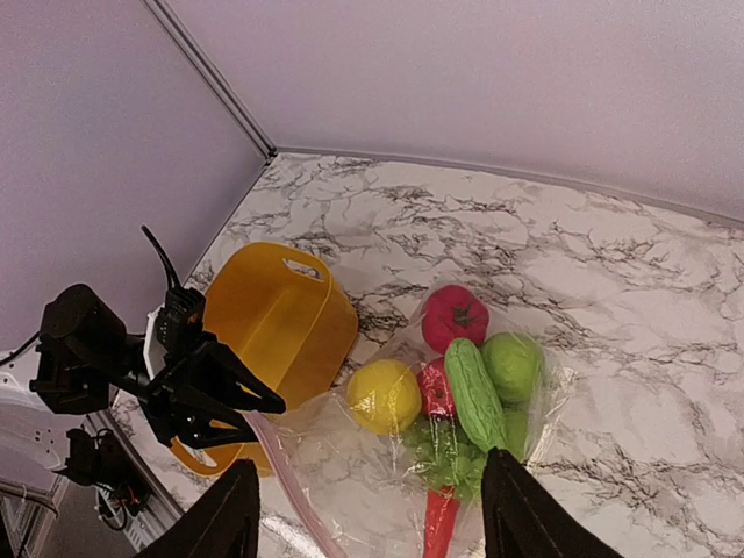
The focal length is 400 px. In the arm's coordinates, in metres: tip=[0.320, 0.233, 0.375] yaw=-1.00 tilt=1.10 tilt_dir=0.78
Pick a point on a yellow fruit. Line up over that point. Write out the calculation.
Yellow fruit: at (384, 395)
Going straight down, the gripper lands at: (496, 501)
Gap right in the picture: about -0.085 m
Gap up in the picture: about 0.109 m
Picture right, in the arm's axes = (cos(yaw), sin(yaw)) = (cos(-1.00), sin(-1.00)) = (0.540, -0.841)
Picture up, in the arm's axes = (-sin(yaw), cos(yaw)) = (0.841, 0.540)
Move = gap right * picture right + gap up * picture up = -0.085 * (0.540, -0.841) + 0.109 * (0.841, 0.540) = (0.046, 0.130) m
Goal = tip + move = (0.320, 0.233) + (0.046, 0.130) = (0.366, 0.363) m
Length of the move = sqrt(0.046^2 + 0.130^2) = 0.138 m
Lined up before moving (within 0.02 m)? 0.138 >= 0.02, so no
